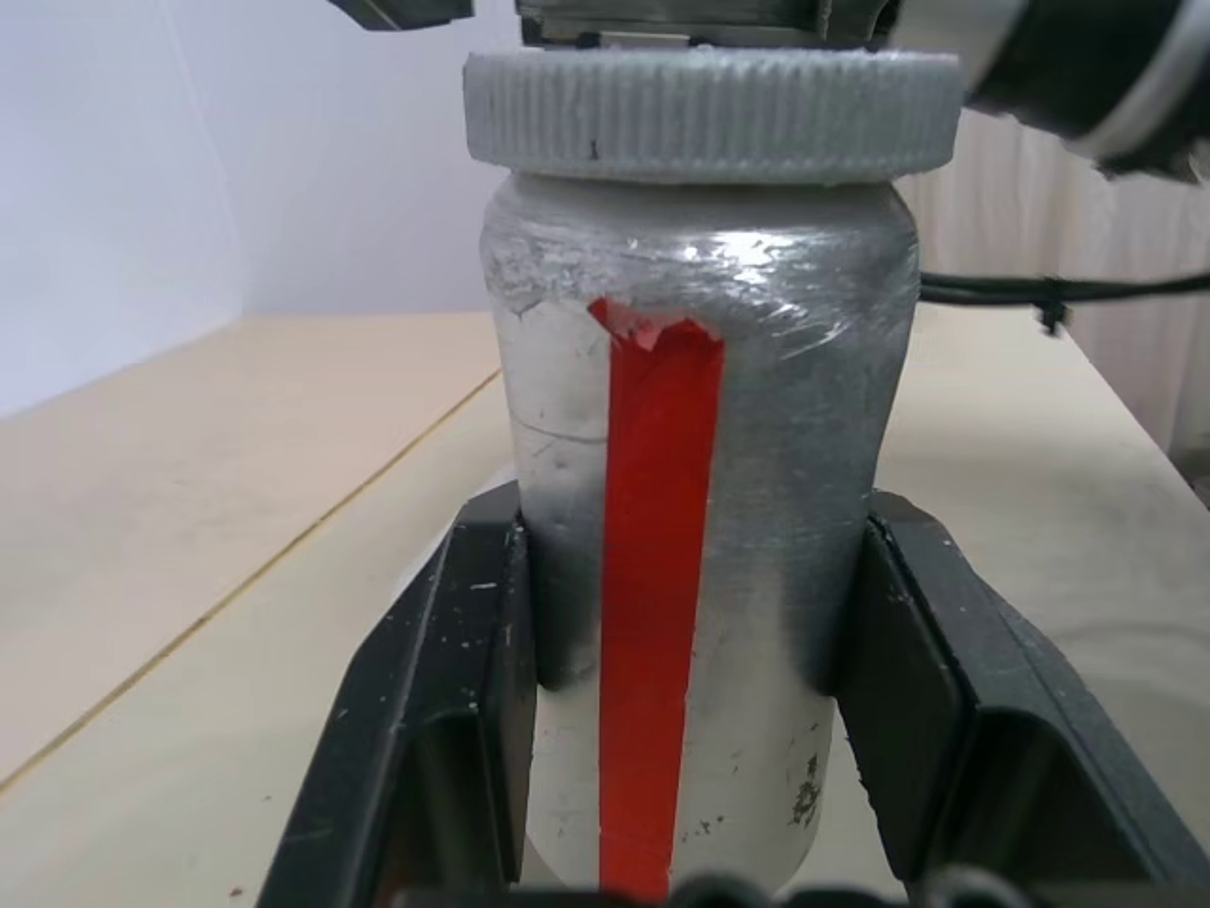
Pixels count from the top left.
What depth does the camera see the ribbed grey lid at (cm)?
Answer: 5.6
Please tell me how long the ribbed grey lid is. In cm, please.
Answer: 4.3
